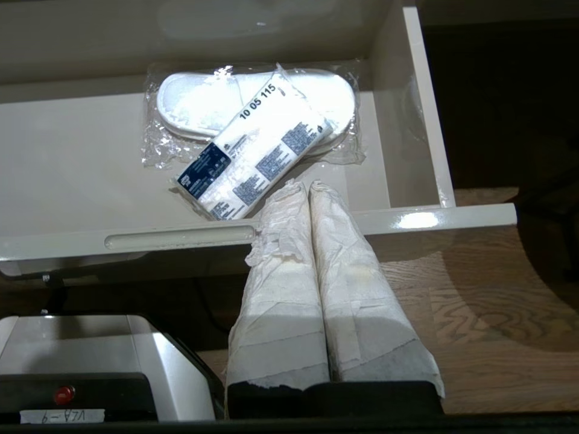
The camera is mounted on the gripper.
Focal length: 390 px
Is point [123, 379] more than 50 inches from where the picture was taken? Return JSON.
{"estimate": false}
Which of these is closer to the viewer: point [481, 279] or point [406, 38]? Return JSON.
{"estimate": "point [406, 38]"}
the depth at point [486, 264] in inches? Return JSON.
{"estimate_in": 36.6}
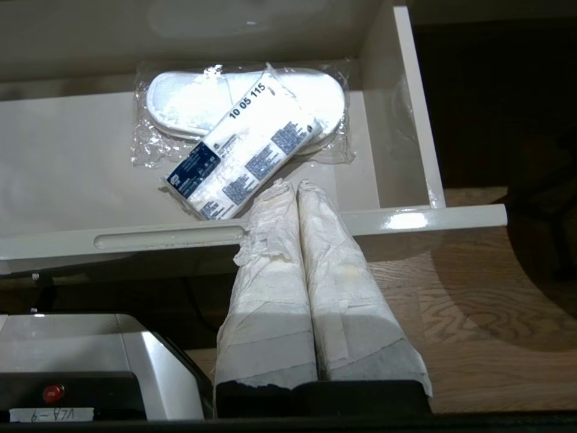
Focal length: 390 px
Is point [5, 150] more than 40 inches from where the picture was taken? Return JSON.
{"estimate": false}
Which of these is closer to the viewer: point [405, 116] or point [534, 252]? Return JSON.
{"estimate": "point [405, 116]"}
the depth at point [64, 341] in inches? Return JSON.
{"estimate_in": 23.6}
